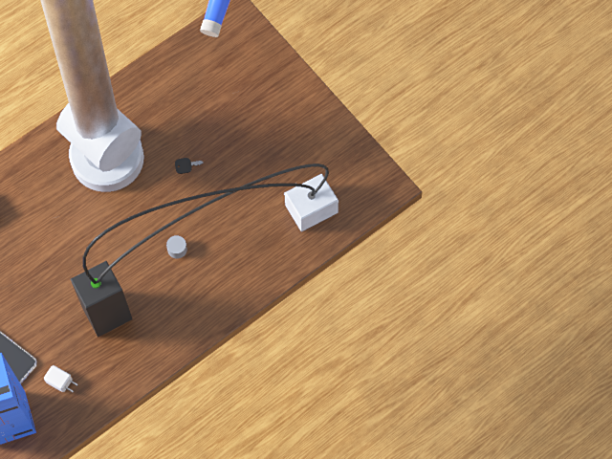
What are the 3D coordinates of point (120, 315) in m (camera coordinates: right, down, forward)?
(-0.298, 0.137, 2.493)

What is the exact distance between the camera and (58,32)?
2203mm

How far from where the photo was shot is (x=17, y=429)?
2.423 m

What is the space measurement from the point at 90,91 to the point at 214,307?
0.425m

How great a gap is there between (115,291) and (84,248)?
0.206m

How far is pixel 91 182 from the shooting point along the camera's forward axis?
2.600 metres

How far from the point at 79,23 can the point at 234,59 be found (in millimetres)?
571

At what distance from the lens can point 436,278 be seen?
3505 millimetres

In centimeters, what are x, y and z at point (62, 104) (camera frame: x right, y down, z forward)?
(-57.7, -29.6, 368.8)

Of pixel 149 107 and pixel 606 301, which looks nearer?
pixel 149 107

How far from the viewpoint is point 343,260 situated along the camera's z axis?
3525mm

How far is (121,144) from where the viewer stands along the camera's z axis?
2.526 meters

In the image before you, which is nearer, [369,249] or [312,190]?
[312,190]

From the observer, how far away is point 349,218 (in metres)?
2.604

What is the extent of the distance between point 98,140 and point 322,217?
0.393m

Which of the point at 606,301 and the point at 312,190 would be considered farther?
the point at 606,301

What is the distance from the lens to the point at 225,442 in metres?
3.363
